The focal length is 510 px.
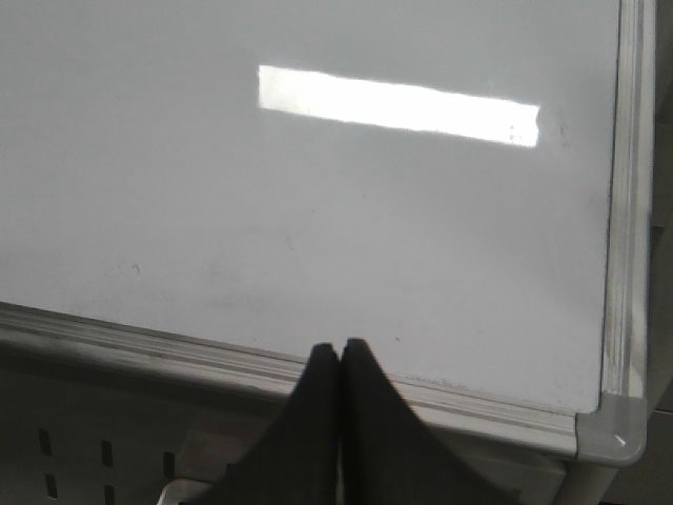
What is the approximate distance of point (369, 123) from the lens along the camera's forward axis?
0.862 feet

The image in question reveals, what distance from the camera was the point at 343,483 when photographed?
102 millimetres

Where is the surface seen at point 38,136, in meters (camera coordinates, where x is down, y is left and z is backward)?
(-0.052, 0.148, -0.254)

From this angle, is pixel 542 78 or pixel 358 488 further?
pixel 542 78

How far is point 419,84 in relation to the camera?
26.9 cm

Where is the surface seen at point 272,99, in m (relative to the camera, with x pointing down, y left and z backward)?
(-0.073, 0.035, -0.263)

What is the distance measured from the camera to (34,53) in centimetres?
26.5

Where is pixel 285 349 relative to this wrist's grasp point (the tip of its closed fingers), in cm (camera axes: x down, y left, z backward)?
(1.7, 2.6, -11.7)

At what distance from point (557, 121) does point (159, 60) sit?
0.21 m

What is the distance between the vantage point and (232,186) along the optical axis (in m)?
0.25

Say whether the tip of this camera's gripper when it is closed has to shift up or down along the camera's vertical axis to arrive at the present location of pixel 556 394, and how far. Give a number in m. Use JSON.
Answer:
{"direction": "down", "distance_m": 0.036}

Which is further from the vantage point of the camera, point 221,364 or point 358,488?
point 221,364

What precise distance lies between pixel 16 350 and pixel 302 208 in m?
0.14

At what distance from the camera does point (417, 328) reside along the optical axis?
239mm

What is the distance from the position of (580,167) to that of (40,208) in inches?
10.34

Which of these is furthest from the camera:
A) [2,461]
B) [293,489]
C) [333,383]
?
[2,461]

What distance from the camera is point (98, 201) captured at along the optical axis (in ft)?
0.81

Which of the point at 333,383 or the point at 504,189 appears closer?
the point at 333,383

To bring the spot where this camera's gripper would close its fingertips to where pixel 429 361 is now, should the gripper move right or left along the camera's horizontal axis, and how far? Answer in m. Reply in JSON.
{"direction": "right", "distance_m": 0.040}

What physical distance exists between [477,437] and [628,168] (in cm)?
14.9

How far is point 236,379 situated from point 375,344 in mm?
64

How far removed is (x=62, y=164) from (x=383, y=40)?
17.4 centimetres

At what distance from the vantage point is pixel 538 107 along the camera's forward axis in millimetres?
265

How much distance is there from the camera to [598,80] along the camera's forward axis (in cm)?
26.8

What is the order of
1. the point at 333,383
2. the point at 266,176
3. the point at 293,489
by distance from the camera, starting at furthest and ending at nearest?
the point at 266,176, the point at 333,383, the point at 293,489

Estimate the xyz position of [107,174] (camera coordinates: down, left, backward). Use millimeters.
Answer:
(-33, 113, -251)

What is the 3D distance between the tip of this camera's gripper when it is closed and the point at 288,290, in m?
0.13
